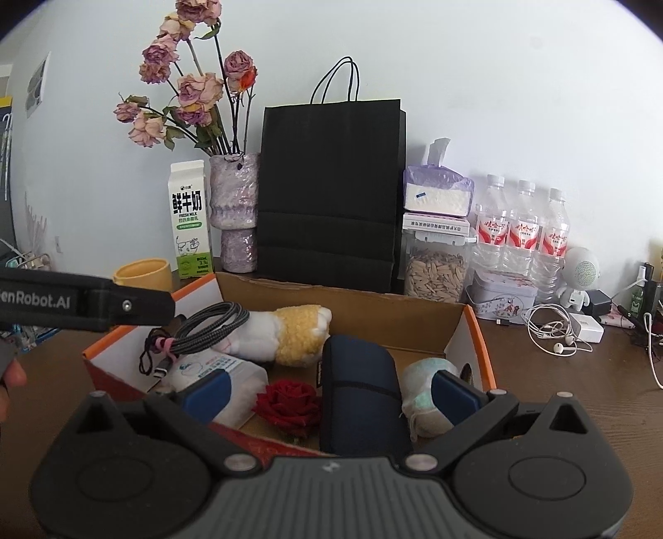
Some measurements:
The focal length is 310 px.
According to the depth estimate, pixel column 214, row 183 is 21.0 inches from the camera.
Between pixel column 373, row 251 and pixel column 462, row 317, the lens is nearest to pixel column 462, row 317.
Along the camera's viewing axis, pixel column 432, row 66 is 17.1 inches out.
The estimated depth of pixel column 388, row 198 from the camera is 17.8 inches.
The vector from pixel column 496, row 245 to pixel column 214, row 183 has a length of 21.0 inches.
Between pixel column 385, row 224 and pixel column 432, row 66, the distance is 13.3 inches.
